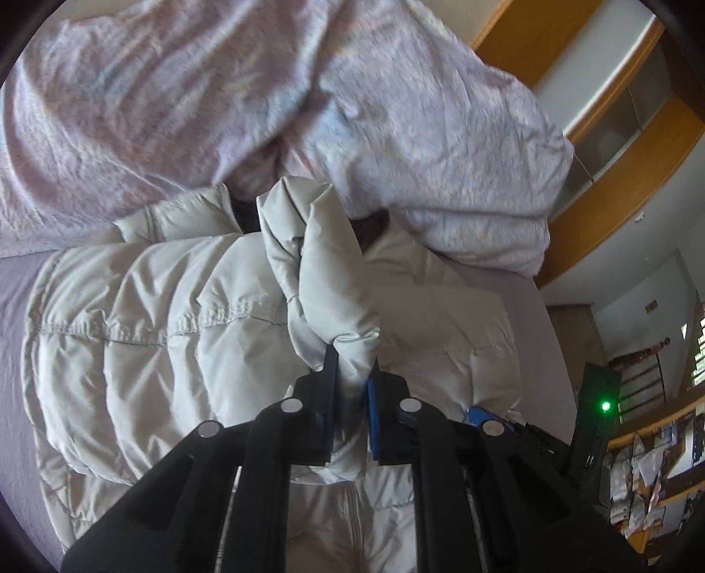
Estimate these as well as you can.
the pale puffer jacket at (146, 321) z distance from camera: 14.1 cm.
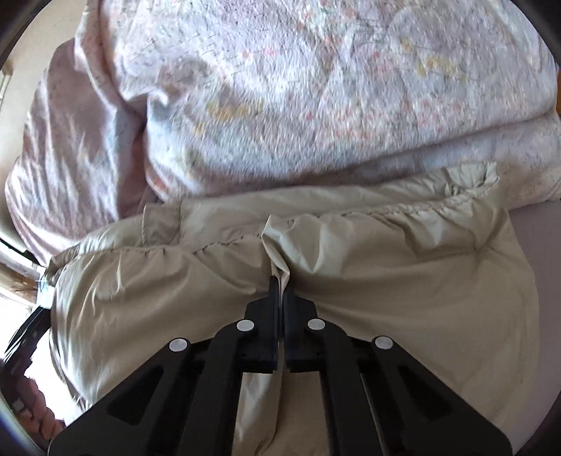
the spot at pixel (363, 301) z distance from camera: 11.7 cm.
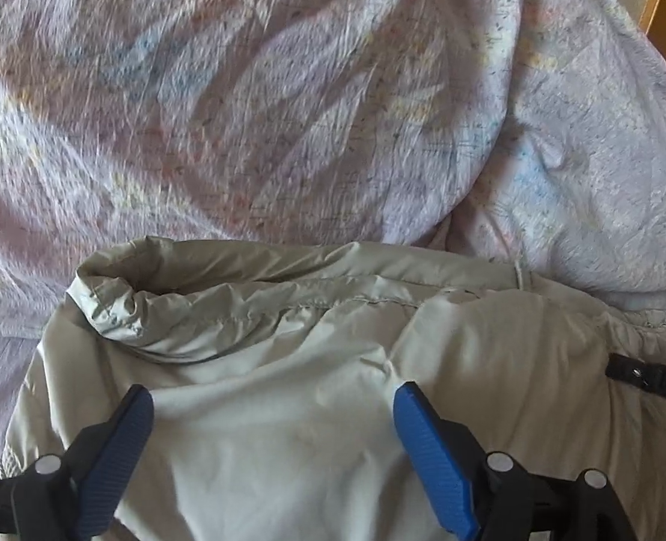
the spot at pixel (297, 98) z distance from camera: 19.6 cm.
